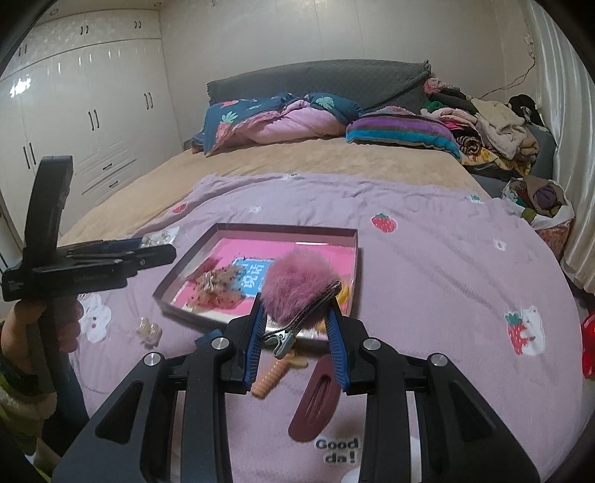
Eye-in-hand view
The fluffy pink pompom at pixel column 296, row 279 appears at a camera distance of 10.2 centimetres.
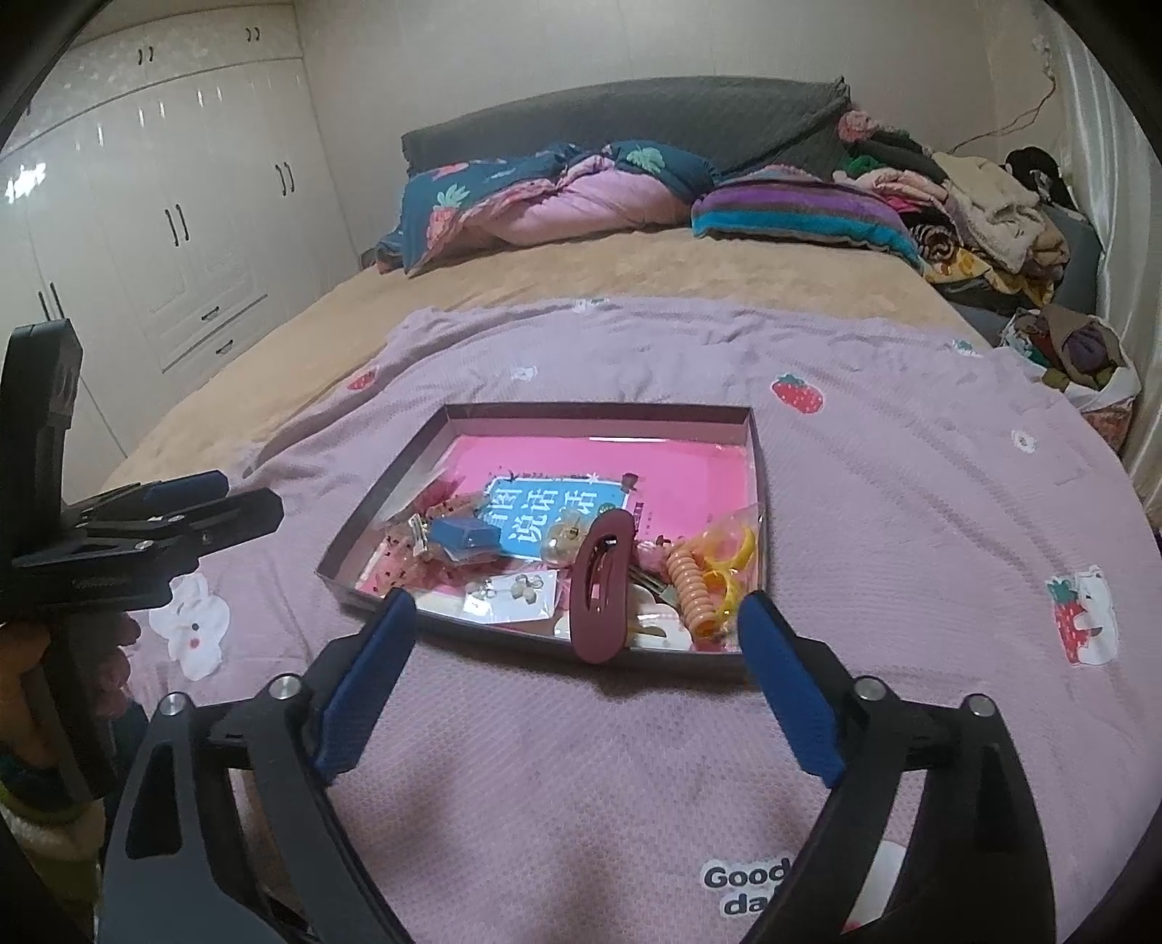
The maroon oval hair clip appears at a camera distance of 24.1 centimetres.
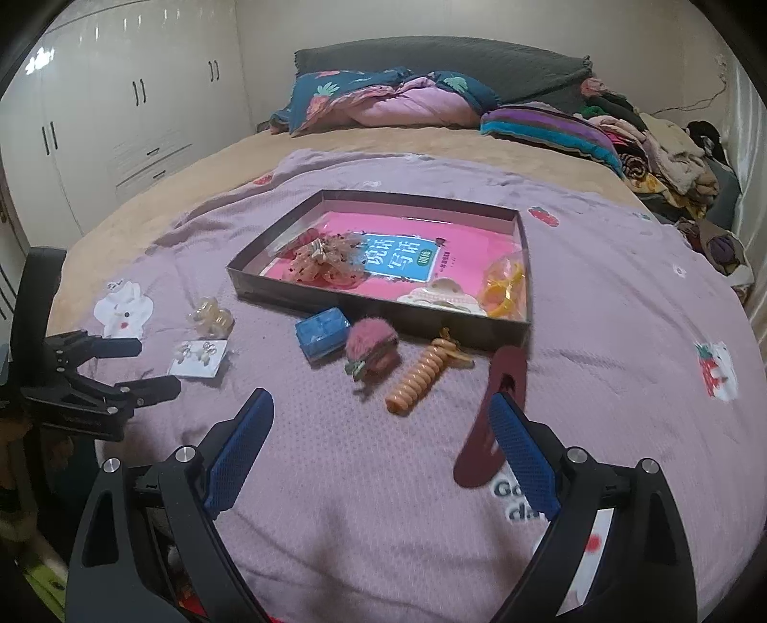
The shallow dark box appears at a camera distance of 22.7 centimetres.
